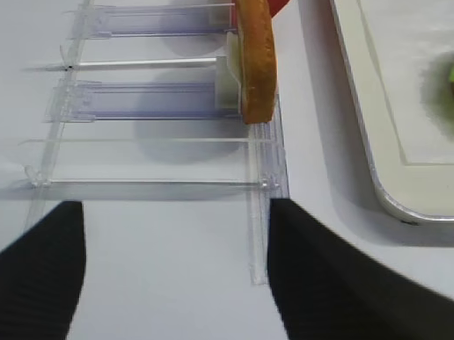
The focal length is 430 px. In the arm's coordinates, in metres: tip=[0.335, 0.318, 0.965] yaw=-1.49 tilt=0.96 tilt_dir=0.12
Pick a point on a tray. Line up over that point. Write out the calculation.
Tray: pixel (384, 160)
Where the gripper would land: (189, 328)
Offset right in the picture ~ 0.141 m
Offset up in the picture ~ 0.107 m
Picture right, in the arm's axes = (cos(yaw), sin(yaw)) = (cos(-1.49), sin(-1.49)) = (0.081, -0.997)
Picture up, in the arm's axes = (-sin(yaw), cos(yaw)) = (0.997, 0.081)
Move = offset right * picture right + offset up * picture up = 0.141 * (0.081, -0.997) + 0.107 * (0.997, 0.081) = (0.118, -0.132) m
New position = tip + move = (0.335, 0.318) + (0.118, -0.132) = (0.453, 0.186) m
Distance to move = sqrt(0.118**2 + (-0.132)**2) = 0.177 m
Lined up before moving (within 0.02 m)? 0.177 >= 0.02, so no
